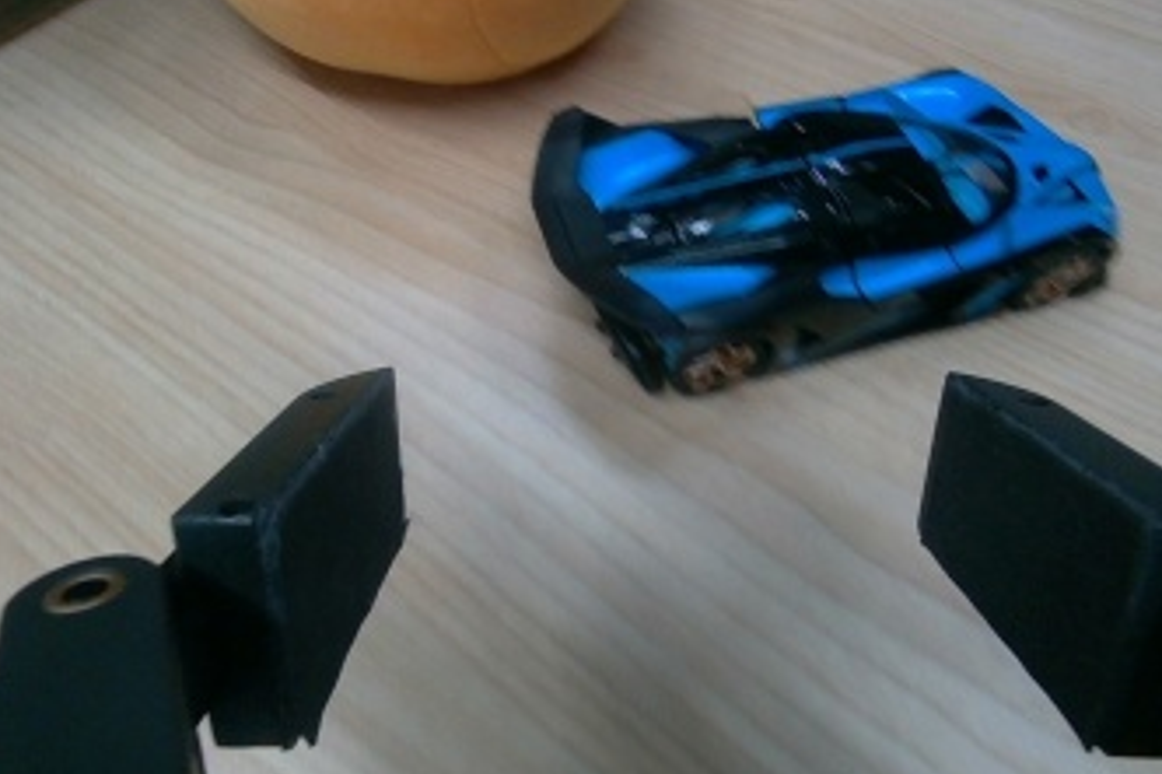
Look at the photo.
nearest to cam (the car located at (796,232)|the plush located at (411,22)): The car.
the car located at (796,232) tip-to-tip length: 0.134 m.
distance from the car located at (796,232) to the plush located at (411,22): 0.114 m.
the car located at (796,232) est. width: 0.062 m.
